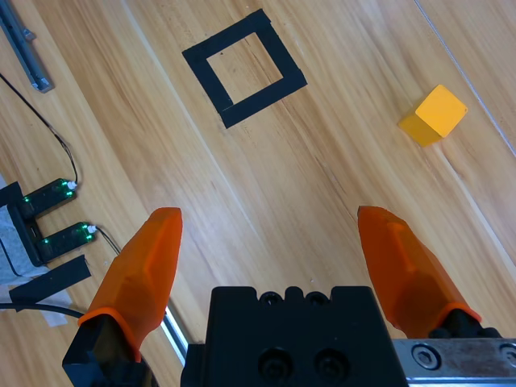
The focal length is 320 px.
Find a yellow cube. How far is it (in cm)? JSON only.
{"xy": [432, 118], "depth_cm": 30.2}
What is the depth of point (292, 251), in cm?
33.6
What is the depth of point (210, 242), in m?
0.338
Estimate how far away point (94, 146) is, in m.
0.346
